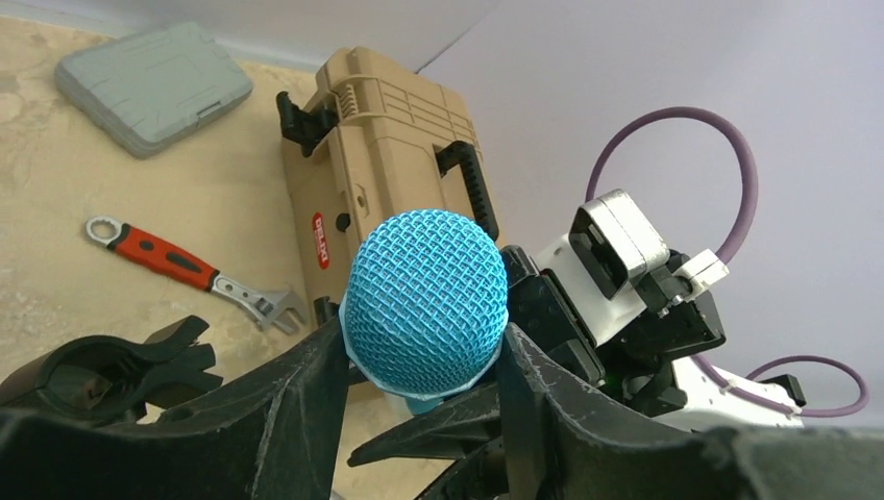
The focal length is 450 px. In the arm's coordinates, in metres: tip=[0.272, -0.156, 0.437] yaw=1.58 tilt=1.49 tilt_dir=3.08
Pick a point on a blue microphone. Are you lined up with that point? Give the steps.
Blue microphone: pixel (421, 315)
Where the gripper would land if it went straight down: (113, 478)
Offset right in the picture ≈ -0.025 m (as if seen from straight overhead; perspective puts the point's pixel right of the landing spot)
Offset up in the picture ≈ -0.015 m (as if seen from straight overhead; perspective puts the point's pixel above the landing spot)
Picture right, in the arm's axes = (cos(yaw), sin(yaw)) = (cos(1.58), sin(1.58)) = (-0.009, 1.000)
Picture up, in the arm's axes = (-sin(yaw), cos(yaw)) = (-1.000, -0.009)
Move = offset right × picture right + offset up × picture up = -0.025 × (-0.009, 1.000) + (-0.015) × (-1.000, -0.009) = (0.015, -0.025) m
New position = tip + move = (0.272, -0.156) + (0.015, -0.025) = (0.287, -0.181) m
Length of the move = √(0.015² + (-0.025)²) = 0.029 m
Lined up (within 0.02 m)? 0.029 ≥ 0.02, so no
